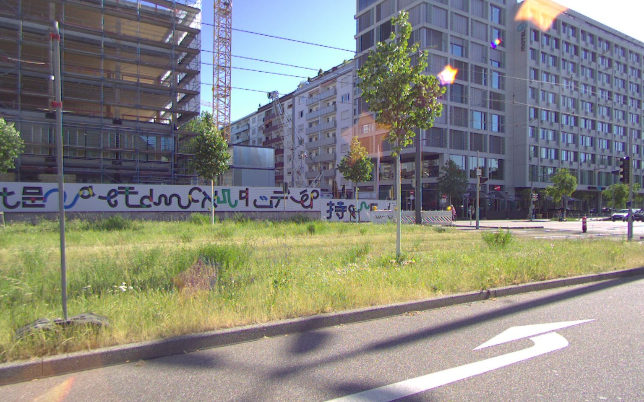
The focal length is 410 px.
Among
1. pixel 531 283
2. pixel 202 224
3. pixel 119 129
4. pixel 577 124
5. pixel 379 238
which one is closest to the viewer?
pixel 531 283

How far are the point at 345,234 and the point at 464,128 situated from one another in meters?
47.1

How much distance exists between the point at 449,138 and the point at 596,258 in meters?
49.6

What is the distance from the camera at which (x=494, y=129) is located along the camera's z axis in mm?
62130

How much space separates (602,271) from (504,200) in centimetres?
6022

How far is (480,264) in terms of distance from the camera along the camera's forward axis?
7846 mm

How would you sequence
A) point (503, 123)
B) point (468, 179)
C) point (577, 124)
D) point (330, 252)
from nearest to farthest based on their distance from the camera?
point (330, 252) → point (468, 179) → point (503, 123) → point (577, 124)

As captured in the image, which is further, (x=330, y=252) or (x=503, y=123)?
(x=503, y=123)

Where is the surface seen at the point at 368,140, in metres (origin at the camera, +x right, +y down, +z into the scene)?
(6.90, -8.80, 62.40)

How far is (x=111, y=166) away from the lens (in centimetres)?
3789

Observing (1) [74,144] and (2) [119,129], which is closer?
(1) [74,144]

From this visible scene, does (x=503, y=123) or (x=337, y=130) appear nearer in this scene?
(x=503, y=123)

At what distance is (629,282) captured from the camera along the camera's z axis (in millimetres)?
7921

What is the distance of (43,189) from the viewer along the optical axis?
2857 cm

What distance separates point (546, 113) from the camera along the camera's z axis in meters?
66.4

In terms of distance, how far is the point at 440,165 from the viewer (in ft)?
169

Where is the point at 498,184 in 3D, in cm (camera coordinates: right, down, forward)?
(2628, -244, 6318)

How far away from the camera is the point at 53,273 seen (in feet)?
26.0

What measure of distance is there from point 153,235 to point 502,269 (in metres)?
12.0

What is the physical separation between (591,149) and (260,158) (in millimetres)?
58051

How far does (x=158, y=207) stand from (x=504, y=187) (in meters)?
51.3

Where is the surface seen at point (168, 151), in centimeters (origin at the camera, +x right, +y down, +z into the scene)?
(-1518, -467, 4002)

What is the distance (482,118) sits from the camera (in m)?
61.2
